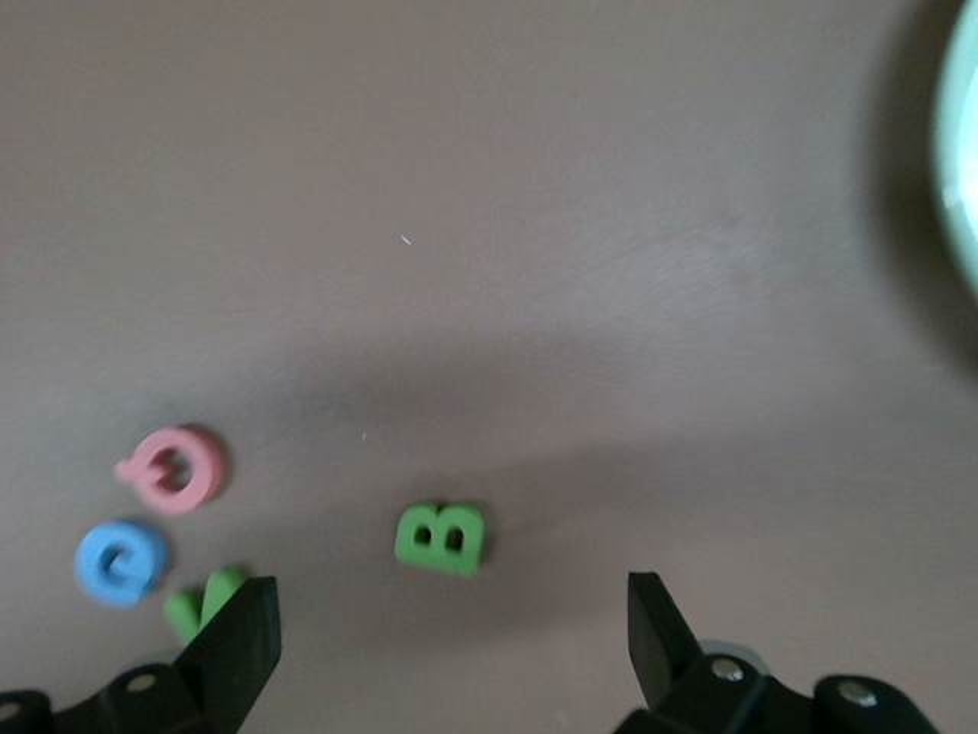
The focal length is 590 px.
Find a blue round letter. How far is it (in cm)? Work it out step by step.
Pixel: (119, 561)
Edges: (100, 602), (140, 521)
Apparent size = √((140 - 100)² + (602 - 521)²) = 90 px
True size ≈ 3.5 cm
Depth = focal length · true size / apparent size = 590 · 3.5 / 90 = 22.9 cm
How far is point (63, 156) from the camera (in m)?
0.230
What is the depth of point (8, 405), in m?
0.238
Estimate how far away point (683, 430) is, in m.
0.215
